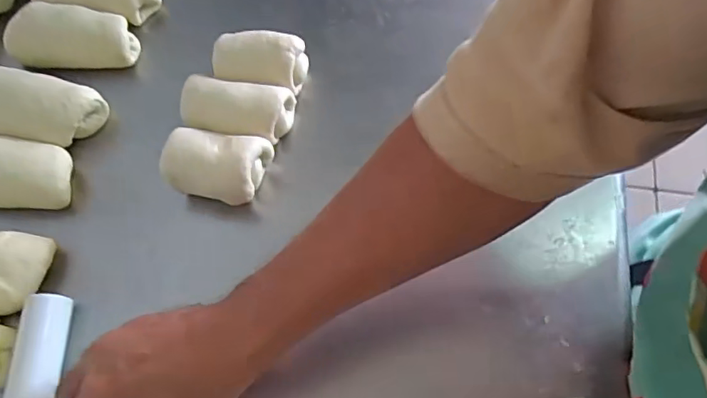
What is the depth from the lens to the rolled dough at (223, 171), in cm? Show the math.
Edge pixels: (162, 151), (264, 176)
True size across the view ≈ 8.4 cm
Apparent size = √((264 - 162)² + (176 - 151)²) = 105 px
Focal length ≈ 550 px
Distance from the camera = focal length × true size / apparent size = 550 × 8.4 / 105 = 44.0 cm
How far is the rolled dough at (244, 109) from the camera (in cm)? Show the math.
Edge pixels: (180, 100), (294, 117)
True size across the view ≈ 9.7 cm
Apparent size = √((294 - 180)² + (117 - 100)²) = 115 px
Distance from the camera = focal length × true size / apparent size = 550 × 9.7 / 115 = 46.4 cm
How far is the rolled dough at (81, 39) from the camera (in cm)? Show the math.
Edge pixels: (3, 35), (139, 41)
True size across the view ≈ 12.5 cm
Apparent size = √((139 - 3)² + (41 - 35)²) = 136 px
Distance from the camera = focal length × true size / apparent size = 550 × 12.5 / 136 = 50.6 cm
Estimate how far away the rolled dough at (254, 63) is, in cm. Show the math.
Edge pixels: (213, 47), (309, 67)
True size across the view ≈ 8.6 cm
Apparent size = √((309 - 213)² + (67 - 47)²) = 98 px
Distance from the camera = focal length × true size / apparent size = 550 × 8.6 / 98 = 48.3 cm
